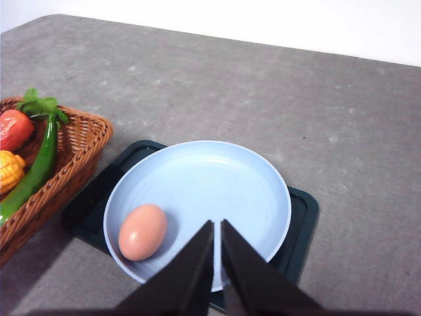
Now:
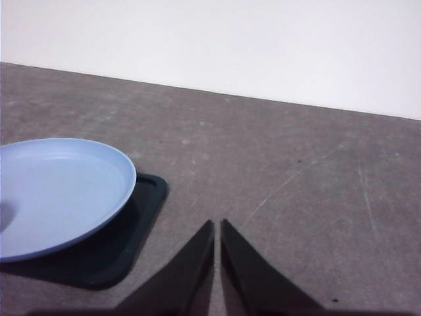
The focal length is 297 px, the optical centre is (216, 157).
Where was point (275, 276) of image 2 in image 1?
on the gripper
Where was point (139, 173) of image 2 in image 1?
[286, 186]
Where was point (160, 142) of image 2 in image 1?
[304, 139]
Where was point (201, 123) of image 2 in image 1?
[350, 110]
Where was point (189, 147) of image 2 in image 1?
[338, 148]
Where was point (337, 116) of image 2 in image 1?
out of view
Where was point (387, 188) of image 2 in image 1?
out of view
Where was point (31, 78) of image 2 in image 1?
[171, 46]
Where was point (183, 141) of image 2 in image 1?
[330, 139]
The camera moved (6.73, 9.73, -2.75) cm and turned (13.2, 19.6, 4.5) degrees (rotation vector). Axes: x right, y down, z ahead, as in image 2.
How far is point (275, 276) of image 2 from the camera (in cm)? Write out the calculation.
In image 1: it moves with the camera, so can't triangulate
Depth ~ 7.9 cm
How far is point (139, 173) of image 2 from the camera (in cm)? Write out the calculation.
In image 1: (286, 186)
Lens distortion: small
With the camera's turn undone = (286, 186) rotated by (-13.2, -19.6, -4.5) degrees = (188, 255)
Shift in y = 255 - 173 = 82 px
Pixels from centre = 255 - 157 = 98 px
Depth = (focal length * move down - pixels from centre * move ahead) / shift = (297 * 9.73 - 98 * (-2.75)) / 82 = (2889.81 - (-269.5)) / 82 = 3159.31 / 82 = 38.5 cm
